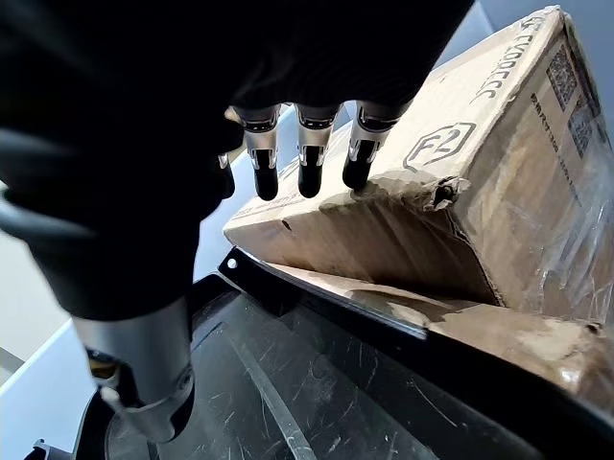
### Which object has the greater depth, the spot at (529,188) or the spot at (607,349)?
spot at (529,188)

### In this photo, does the spot at (59,331) lie less than 5 inches from the point the shot was taken from? Reply YES or NO.
NO

### At what distance from the camera does the spot at (518,330) appear? In inches, please. Number only.
3.5

### How far does the camera sit from the spot at (565,395)? In inches, please. Number only.
2.6

### Report the depth value at the spot at (422,70). In inches, please. Number only.
2.8

